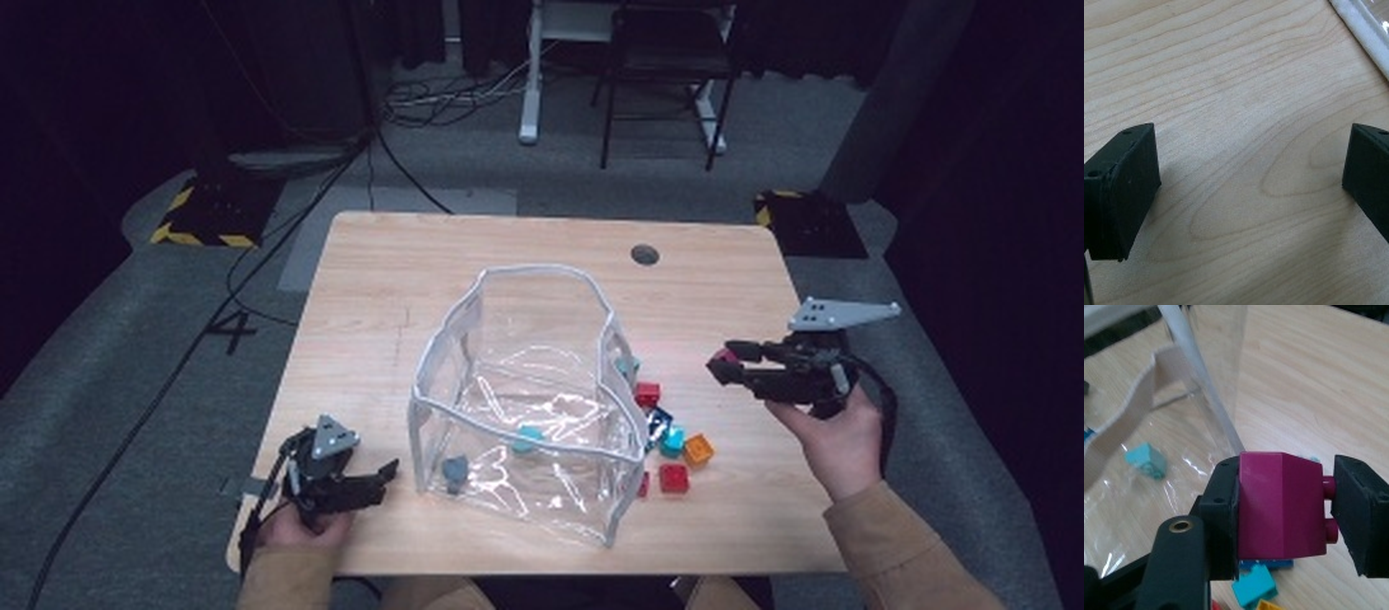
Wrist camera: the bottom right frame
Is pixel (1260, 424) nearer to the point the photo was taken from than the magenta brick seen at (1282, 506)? nope
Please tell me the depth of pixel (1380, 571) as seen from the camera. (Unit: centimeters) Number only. 7.1
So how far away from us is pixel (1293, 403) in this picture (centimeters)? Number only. 37.5
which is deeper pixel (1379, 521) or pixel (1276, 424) pixel (1276, 424)
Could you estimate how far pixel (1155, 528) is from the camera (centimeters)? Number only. 30.2
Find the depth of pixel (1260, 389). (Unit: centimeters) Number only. 40.6
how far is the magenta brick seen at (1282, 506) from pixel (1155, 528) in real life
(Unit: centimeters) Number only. 25.1
